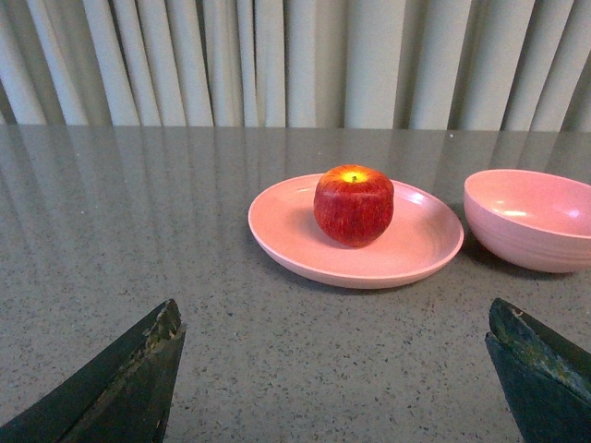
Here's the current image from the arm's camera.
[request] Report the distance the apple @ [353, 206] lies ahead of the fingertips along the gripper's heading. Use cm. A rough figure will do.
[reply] 19 cm.
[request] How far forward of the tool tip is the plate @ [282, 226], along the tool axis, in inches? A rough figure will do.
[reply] 9 in.
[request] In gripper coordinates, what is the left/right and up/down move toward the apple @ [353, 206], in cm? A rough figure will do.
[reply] Right: 4 cm; down: 7 cm.
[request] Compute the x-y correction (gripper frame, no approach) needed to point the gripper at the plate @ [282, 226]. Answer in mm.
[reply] Left: 21 mm; down: 112 mm.
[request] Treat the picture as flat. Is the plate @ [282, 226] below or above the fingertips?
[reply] Above.
